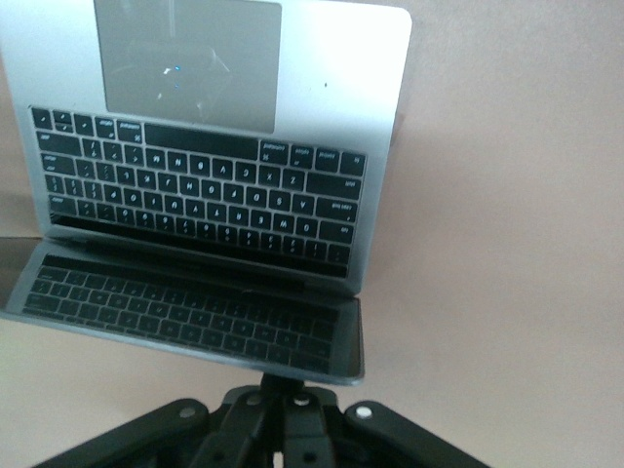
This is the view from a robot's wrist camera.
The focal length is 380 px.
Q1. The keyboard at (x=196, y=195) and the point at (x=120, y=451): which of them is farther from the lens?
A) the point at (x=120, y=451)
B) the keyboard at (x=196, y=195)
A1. B)

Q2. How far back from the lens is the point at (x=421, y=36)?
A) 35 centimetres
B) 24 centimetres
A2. B)

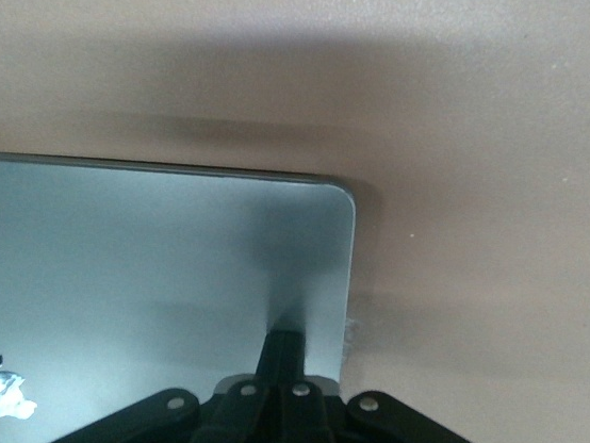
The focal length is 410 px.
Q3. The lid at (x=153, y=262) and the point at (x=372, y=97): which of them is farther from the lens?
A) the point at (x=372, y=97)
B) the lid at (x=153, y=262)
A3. B)

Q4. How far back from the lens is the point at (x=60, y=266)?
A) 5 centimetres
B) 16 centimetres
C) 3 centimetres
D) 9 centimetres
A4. B)

